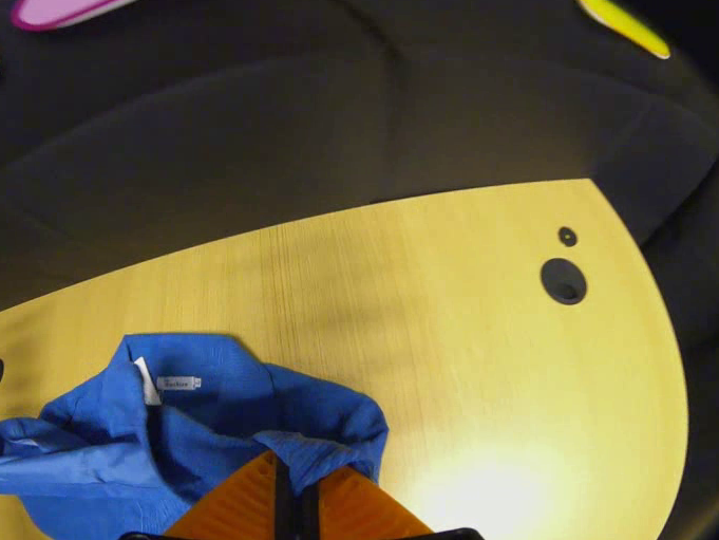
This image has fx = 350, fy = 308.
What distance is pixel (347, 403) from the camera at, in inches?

9.7

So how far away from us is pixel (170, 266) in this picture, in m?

0.364

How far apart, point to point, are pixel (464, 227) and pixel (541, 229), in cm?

9.8

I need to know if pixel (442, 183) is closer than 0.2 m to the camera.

no

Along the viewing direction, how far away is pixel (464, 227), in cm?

35.7

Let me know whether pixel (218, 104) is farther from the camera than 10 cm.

yes

